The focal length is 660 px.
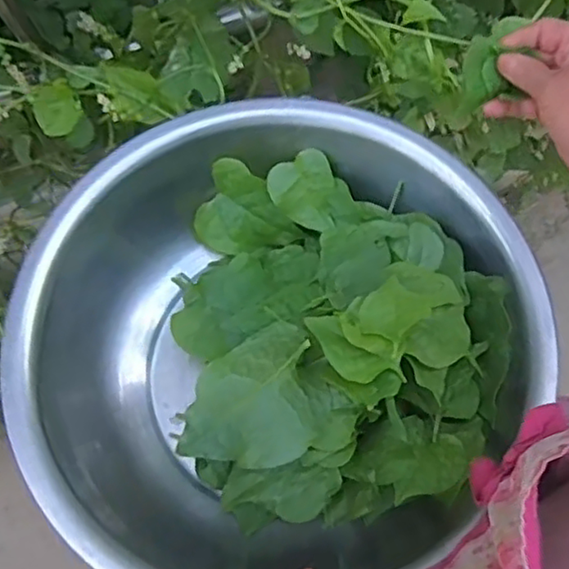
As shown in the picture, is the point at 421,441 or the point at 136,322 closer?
the point at 421,441

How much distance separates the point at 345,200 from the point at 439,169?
8.1 centimetres

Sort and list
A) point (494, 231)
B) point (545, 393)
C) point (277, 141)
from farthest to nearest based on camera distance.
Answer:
1. point (277, 141)
2. point (494, 231)
3. point (545, 393)

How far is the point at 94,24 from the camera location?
26.00 inches

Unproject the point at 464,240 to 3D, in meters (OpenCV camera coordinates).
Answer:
(0.138, -0.034, 0.498)

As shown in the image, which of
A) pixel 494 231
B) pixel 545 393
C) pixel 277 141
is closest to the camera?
pixel 545 393

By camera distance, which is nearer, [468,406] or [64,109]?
[468,406]

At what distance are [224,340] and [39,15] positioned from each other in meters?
0.45

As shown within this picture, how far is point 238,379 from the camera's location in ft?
1.58

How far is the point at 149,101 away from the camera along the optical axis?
0.57 m

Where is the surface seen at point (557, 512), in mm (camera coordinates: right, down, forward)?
(132, 110, 300)

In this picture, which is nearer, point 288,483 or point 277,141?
point 288,483

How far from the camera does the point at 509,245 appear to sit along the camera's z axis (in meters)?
0.47

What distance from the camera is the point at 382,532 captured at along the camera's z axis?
0.50 meters

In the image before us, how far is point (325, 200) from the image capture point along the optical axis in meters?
0.54

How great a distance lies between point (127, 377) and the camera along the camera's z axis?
1.737ft

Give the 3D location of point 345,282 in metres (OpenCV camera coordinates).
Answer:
(0.045, -0.001, 0.478)

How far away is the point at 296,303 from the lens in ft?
1.71

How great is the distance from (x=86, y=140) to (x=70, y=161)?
1.08 inches

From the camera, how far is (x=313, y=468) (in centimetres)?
45.8

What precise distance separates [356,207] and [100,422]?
0.26 metres

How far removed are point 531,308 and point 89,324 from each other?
1.080 ft

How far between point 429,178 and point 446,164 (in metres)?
0.02
